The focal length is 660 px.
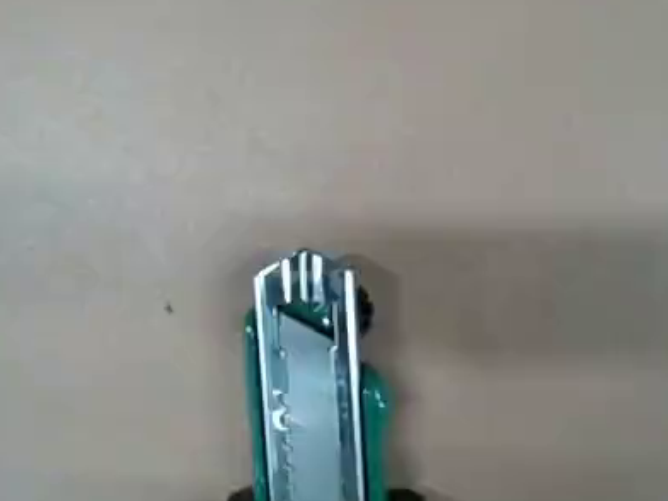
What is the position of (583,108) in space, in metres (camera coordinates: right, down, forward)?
(0.055, -0.031, 0.146)

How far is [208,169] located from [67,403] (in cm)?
6.5

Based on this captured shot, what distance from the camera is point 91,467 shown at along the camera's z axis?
0.516ft

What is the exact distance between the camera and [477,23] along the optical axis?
148mm

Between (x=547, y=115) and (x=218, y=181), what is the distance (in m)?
0.07

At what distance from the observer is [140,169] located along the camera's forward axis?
0.507ft

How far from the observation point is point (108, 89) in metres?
0.15

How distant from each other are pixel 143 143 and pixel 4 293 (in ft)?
0.16

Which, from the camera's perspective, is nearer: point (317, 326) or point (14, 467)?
point (317, 326)

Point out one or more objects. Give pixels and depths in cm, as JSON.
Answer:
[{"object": "utility knife", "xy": [310, 459], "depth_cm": 13.7}]

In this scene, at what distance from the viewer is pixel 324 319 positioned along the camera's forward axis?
13.8cm

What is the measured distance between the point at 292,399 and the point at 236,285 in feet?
0.10

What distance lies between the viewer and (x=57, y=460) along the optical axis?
0.518 feet

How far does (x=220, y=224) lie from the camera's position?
153mm

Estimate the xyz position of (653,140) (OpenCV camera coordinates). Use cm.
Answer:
(7.0, -2.4, 14.5)

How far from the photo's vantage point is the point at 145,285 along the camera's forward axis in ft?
0.51
